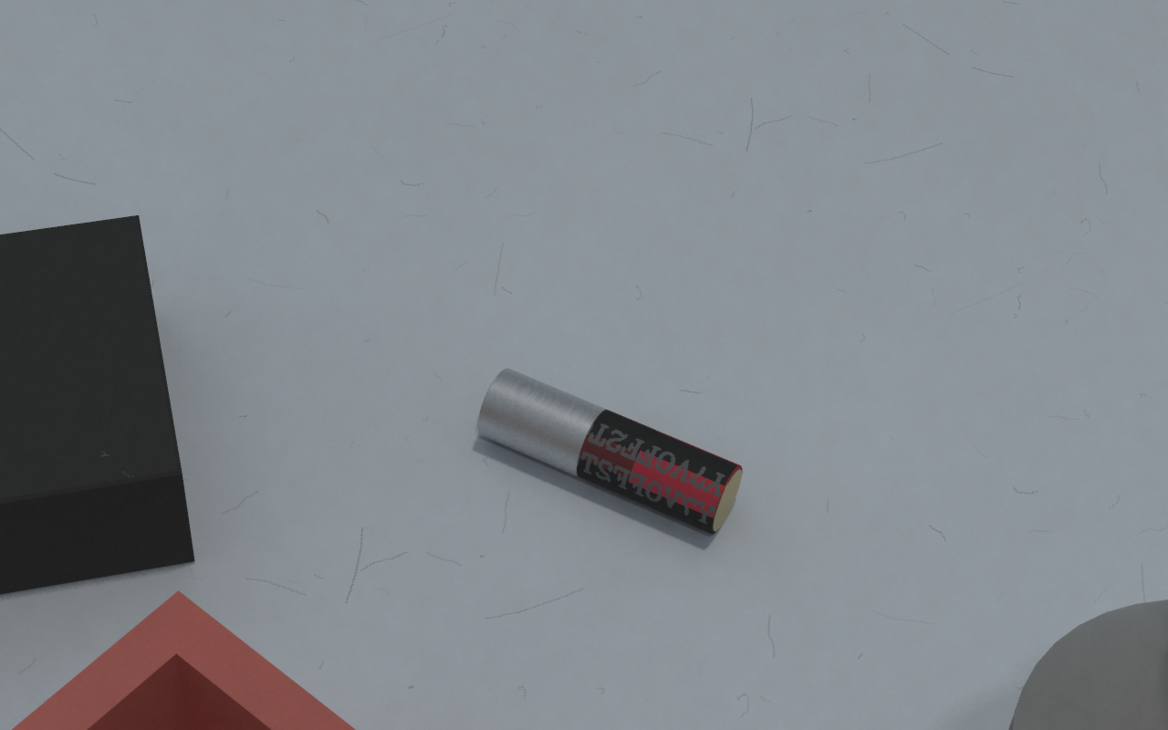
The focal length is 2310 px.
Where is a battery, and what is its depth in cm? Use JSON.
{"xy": [610, 450], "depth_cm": 56.4}
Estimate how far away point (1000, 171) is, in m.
0.66
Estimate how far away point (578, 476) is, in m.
0.57
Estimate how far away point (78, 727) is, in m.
0.44
